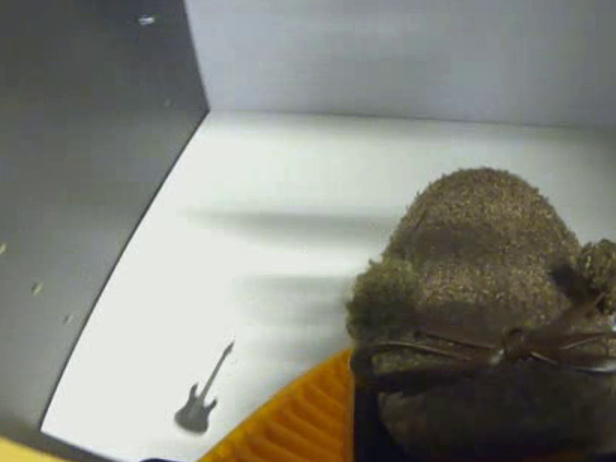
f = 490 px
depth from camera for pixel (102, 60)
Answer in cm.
22.5 centimeters
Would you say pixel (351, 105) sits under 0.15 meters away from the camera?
No
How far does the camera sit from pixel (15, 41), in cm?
16.3 centimeters
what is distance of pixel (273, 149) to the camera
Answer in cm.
31.9 centimeters
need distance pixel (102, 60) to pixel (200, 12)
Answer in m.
0.100 meters
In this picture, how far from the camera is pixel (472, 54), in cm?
27.9 centimeters
